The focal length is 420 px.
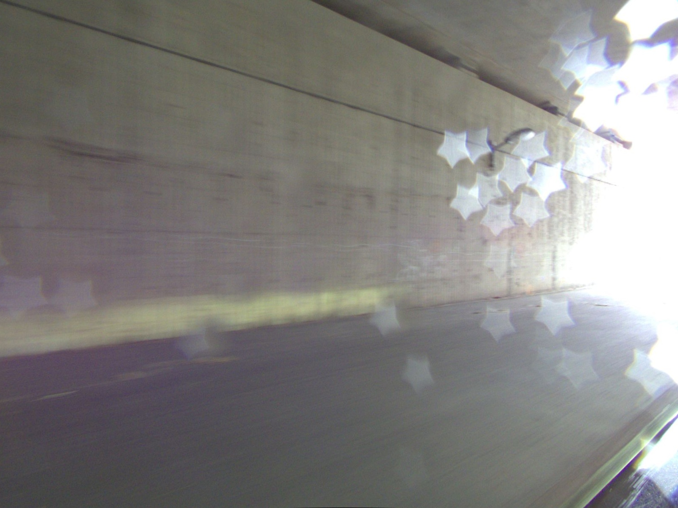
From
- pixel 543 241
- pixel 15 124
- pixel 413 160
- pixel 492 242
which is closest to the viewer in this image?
pixel 15 124

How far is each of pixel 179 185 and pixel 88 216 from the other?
1178 millimetres

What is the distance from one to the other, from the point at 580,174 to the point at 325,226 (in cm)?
1149

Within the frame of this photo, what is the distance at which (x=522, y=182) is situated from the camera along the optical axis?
11.9 m

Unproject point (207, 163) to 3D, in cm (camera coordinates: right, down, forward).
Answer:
(-190, -126, 607)

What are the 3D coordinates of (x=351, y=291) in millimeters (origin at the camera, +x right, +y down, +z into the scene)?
(239, 688, 7921)

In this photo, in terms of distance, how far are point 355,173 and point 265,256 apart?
239 cm

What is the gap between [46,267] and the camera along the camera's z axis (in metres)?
4.91

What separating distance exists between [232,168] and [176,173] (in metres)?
0.84

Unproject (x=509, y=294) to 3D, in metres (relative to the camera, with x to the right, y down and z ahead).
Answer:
(4.76, 1.07, 11.64)

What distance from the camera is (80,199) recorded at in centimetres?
511

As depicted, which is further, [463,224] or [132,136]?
[463,224]

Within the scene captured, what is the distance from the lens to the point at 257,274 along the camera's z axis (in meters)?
6.68

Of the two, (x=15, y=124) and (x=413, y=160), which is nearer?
(x=15, y=124)

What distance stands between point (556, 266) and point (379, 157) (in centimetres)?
844

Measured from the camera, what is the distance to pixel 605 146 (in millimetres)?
16068

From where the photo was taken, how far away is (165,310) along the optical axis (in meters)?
5.79

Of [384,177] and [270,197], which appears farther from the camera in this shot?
[384,177]

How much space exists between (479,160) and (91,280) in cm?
885

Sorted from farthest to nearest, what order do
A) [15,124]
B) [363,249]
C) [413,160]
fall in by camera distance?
[413,160] > [363,249] > [15,124]

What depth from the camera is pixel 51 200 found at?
16.1 feet

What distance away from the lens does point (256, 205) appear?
6.60 metres

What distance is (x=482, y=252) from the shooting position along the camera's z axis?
10.7 meters
